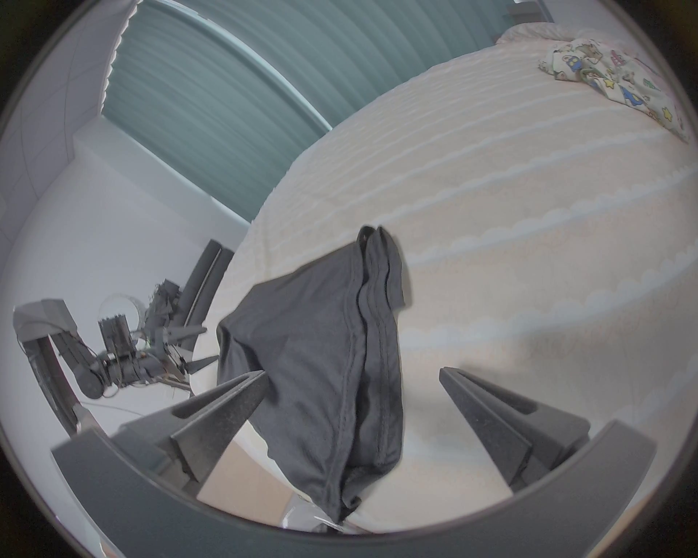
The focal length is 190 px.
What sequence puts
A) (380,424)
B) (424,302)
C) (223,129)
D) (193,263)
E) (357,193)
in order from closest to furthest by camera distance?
(380,424), (424,302), (357,193), (223,129), (193,263)

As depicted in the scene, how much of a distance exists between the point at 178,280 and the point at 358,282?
2295 millimetres

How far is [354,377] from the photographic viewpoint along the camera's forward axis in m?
0.14

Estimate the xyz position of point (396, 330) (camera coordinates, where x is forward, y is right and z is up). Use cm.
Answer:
(14.6, 3.8, -4.1)

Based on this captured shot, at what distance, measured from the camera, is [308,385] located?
0.532 feet

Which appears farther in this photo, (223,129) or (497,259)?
(223,129)

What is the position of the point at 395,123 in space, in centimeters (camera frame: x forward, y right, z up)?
(39.2, 12.1, 40.1)

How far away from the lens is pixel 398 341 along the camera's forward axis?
14.5 centimetres

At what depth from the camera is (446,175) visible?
0.20 metres

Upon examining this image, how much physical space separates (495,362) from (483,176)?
0.605 feet

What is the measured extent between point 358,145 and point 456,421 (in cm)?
59.5

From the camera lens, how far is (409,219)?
7.88 inches

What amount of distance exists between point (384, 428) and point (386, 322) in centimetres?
8.1

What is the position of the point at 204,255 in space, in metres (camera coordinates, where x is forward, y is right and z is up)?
(1.729, -1.565, 0.261)

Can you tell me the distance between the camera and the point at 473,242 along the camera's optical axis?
14.2 centimetres

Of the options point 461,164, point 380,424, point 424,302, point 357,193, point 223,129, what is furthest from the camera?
point 223,129

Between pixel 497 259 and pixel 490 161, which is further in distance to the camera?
pixel 490 161

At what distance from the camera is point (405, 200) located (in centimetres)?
22.0

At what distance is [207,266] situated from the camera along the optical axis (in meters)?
1.74

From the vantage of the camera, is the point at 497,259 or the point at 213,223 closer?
the point at 497,259

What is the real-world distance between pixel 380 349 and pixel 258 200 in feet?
7.52

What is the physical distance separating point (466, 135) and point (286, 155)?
1.75 m

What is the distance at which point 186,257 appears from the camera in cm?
167.1
